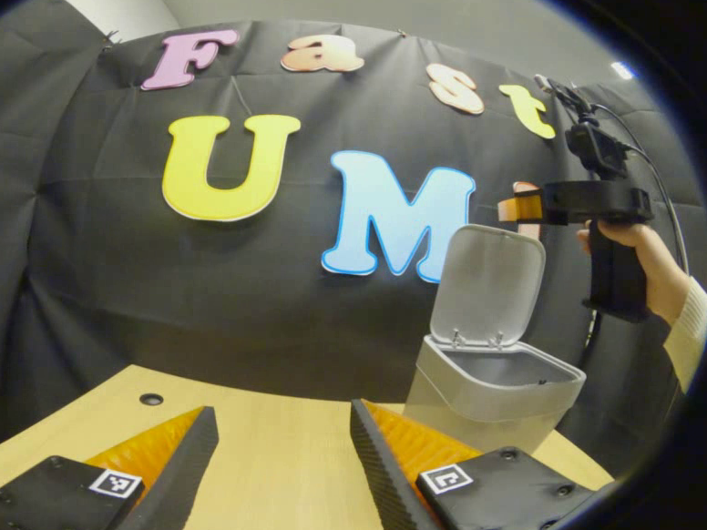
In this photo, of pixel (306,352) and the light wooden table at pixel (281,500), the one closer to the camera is the light wooden table at pixel (281,500).
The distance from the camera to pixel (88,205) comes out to 575 millimetres.
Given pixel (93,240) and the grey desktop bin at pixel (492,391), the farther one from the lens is pixel (93,240).
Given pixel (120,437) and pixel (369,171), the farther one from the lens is pixel (369,171).
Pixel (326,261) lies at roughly 686 millimetres from the camera.
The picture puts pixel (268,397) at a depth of 658 millimetres.
